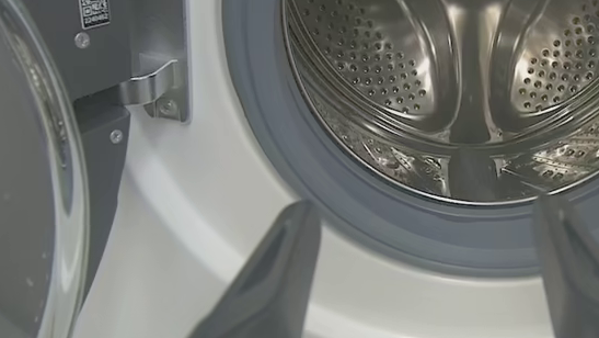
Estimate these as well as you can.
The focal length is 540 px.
Looking through the camera, the spot at (365,259) is about three hundred ninety millimetres away.
The spot at (176,137) and the spot at (453,260) sit about two hundred millimetres from each other.
The distance from the spot at (284,149) to the spot at (148,295) is one hundred fifty-four millimetres.
The spot at (284,149) has a depth from the camera of three hundred forty-five millimetres.
The spot at (413,195) and the spot at (124,243) sit about one hundred ninety-three millimetres from each other.
The scene depth at the spot at (124,243) is three hundred ninety-seven millimetres.
Of the spot at (148,295) and the spot at (176,137), the lower depth value goes to the spot at (176,137).
